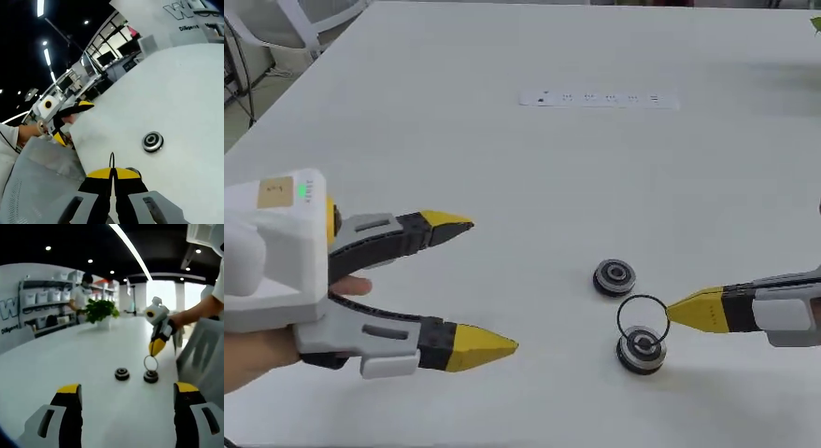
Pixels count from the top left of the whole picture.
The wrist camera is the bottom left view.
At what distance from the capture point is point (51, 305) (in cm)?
205.7

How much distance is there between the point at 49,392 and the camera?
0.207 metres

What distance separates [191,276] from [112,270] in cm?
371.0

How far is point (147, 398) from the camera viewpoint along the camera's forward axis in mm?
183

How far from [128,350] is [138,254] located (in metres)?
2.964

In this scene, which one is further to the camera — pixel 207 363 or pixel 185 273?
pixel 185 273

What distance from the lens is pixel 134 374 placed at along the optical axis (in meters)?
0.281

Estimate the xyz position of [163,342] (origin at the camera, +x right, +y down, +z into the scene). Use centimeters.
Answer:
(13.3, 1.7, 23.2)

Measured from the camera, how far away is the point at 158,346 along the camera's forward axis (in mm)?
230

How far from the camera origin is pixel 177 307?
4.140m

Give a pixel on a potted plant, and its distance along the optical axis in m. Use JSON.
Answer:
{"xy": [100, 309], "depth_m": 0.865}

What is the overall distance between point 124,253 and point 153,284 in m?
2.555

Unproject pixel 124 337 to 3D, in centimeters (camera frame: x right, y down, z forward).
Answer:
(8.2, 0.8, 65.8)

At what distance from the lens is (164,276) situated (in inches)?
158.21

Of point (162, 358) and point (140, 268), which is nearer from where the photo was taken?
point (162, 358)

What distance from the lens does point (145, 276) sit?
4.543m

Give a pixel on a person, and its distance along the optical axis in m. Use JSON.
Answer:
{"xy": [82, 294], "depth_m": 1.575}

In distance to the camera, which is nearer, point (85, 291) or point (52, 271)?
point (85, 291)

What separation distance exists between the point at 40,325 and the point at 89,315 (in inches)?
69.35
